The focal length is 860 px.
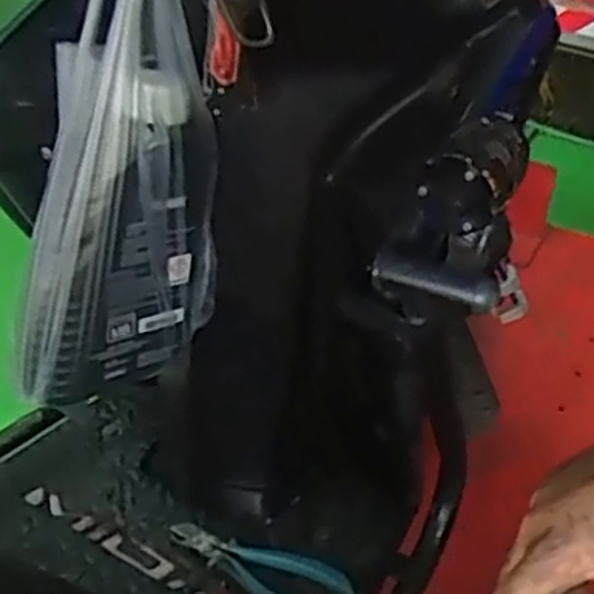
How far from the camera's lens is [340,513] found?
793 millimetres

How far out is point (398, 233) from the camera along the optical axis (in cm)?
53.0

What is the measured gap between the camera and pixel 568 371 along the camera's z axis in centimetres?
123.2

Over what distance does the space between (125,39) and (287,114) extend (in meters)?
0.11

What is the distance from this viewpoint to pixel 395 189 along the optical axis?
0.68m

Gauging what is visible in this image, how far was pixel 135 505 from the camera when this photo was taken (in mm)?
815

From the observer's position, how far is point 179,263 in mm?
649

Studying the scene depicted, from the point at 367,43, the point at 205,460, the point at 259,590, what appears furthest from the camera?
the point at 205,460

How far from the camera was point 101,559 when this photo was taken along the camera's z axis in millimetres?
772

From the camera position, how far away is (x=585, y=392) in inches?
47.21

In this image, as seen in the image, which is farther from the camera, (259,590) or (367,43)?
(259,590)

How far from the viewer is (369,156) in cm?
64.8

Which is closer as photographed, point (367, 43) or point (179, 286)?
point (367, 43)

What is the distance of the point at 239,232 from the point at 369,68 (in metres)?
0.17

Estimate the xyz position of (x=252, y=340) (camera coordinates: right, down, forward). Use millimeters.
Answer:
(-37, 39, 754)

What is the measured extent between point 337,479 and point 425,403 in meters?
0.18

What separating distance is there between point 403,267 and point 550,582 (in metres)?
0.20

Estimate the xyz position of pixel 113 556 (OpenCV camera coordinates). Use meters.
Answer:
(-0.163, 0.234, 0.777)

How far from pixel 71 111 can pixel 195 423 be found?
31.5cm

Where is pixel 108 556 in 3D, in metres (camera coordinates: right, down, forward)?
(-0.167, 0.233, 0.775)

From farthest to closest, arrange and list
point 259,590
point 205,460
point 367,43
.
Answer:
1. point 205,460
2. point 259,590
3. point 367,43

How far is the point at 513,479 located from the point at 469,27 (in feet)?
2.33
